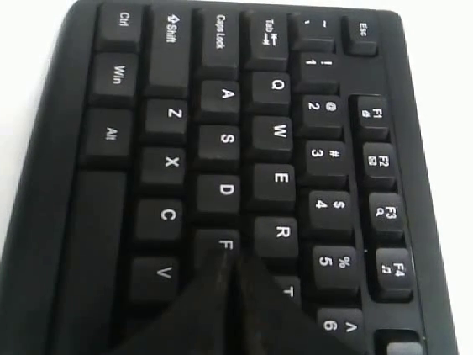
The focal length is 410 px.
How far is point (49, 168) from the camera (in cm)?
14.1
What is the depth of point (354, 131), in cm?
15.1
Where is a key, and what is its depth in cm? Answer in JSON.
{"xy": [166, 82], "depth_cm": 15.1}
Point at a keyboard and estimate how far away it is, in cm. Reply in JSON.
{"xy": [200, 126], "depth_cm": 14.6}
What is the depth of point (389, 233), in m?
0.137
